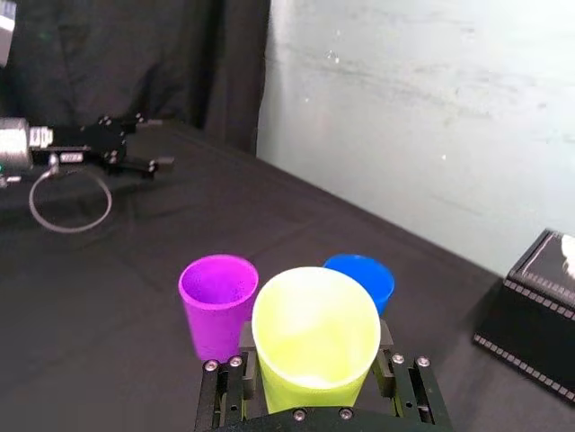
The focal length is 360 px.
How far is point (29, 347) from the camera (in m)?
0.31
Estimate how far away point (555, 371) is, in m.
0.31
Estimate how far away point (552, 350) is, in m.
0.30
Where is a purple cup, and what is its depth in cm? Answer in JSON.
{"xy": [218, 283], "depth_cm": 32.7}
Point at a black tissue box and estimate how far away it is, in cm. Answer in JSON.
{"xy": [526, 328], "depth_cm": 31.5}
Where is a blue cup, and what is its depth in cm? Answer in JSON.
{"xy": [370, 274], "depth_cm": 33.3}
